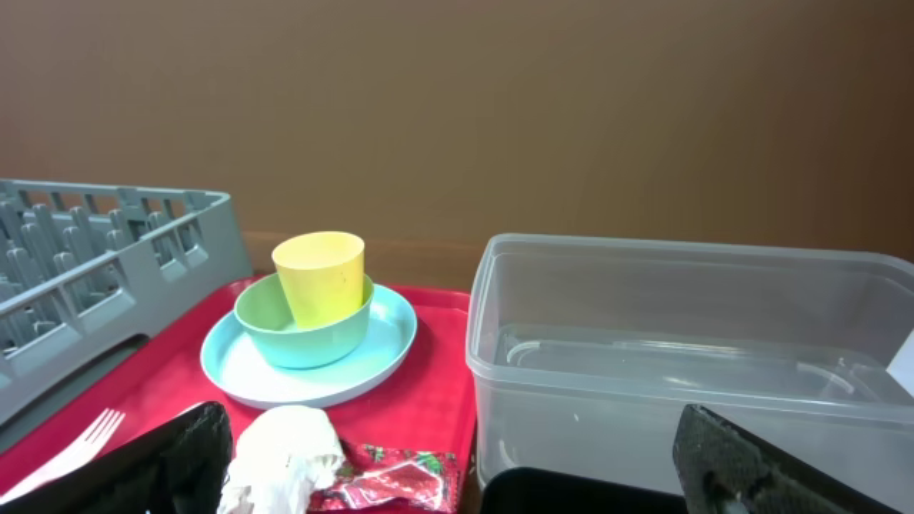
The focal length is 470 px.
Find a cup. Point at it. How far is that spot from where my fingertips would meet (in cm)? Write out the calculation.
Where the fingertips would meet: pixel (451, 425), depth ≈ 9.5 cm
Cup: pixel (319, 259), depth ≈ 39.1 cm
Ahead = object depth − fingertip depth = 39.1 − 9.5 = 29.6 cm
Right of the fingertips ≈ -11.2 cm
Down from the fingertips ≈ -3.2 cm
Straight-line distance = √(ahead² + right² + down²) = √(29.6² + (-11.2)² + (-3.2)²) = 31.8 cm
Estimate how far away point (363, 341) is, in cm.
41.2
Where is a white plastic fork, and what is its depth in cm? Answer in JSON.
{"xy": [83, 449], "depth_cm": 31.0}
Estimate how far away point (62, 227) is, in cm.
54.8
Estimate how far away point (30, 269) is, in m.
0.512
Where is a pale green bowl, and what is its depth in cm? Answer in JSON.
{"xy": [293, 347], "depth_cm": 36.1}
